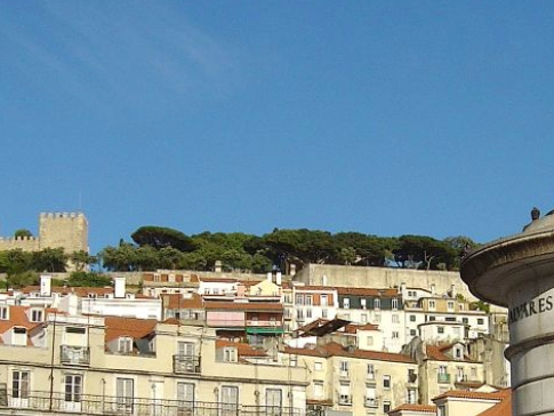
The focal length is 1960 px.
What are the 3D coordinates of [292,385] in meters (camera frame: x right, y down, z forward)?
(0.62, 6.86, 75.99)

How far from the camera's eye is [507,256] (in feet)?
63.5

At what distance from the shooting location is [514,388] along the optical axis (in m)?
19.5

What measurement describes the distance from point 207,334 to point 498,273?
5793 cm

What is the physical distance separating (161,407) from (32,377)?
16.2ft

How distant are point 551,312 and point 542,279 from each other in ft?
1.24

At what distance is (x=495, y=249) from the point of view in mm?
19448

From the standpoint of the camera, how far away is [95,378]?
73.3 m

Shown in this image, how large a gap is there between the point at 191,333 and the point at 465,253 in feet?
189

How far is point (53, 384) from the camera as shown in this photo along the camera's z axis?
237 feet

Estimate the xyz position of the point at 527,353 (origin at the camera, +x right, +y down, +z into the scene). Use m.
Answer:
(2.48, 1.45, 19.43)

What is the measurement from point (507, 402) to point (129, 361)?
46.7ft

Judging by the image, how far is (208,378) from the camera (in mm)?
74795

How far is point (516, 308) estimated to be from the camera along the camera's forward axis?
19.9 metres

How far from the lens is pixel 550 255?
62.3 ft

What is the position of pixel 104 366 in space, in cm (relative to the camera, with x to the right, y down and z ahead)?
(-643, 590, 7368)

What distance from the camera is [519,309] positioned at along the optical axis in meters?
19.8
